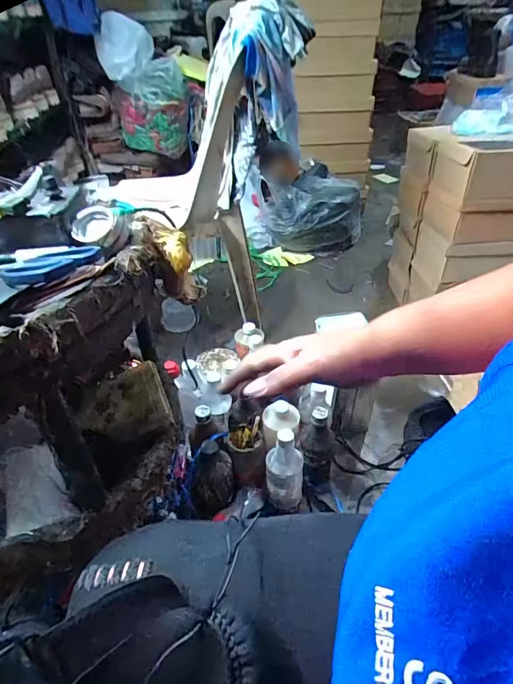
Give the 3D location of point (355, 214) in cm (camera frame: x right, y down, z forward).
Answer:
(38.2, -49.0, 157.3)

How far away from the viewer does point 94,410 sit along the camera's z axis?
0.563 metres

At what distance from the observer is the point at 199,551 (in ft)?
0.999

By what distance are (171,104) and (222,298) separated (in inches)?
30.17

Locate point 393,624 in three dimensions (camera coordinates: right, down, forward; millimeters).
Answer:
(50, 103, 148)

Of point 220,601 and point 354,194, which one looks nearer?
point 220,601

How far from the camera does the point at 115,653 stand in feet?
0.860

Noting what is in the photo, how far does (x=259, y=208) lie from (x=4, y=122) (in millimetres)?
856

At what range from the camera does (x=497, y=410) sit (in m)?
0.182

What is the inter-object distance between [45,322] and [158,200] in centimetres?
83.6

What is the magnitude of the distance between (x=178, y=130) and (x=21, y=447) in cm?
144.8

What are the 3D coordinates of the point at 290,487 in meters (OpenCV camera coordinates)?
(0.062, 0.270, 0.760)

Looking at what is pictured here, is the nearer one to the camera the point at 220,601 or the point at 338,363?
the point at 220,601

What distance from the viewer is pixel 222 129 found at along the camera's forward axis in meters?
0.841

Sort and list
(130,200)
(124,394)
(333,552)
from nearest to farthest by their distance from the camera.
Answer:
(333,552) < (124,394) < (130,200)

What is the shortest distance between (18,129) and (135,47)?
669 millimetres

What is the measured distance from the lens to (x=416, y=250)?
3.750 ft

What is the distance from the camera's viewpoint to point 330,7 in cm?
134.6

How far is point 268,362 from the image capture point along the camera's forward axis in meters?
0.379

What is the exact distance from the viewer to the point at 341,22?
4.515 ft

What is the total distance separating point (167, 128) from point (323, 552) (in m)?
1.625

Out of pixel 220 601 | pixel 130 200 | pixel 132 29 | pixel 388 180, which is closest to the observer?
pixel 220 601
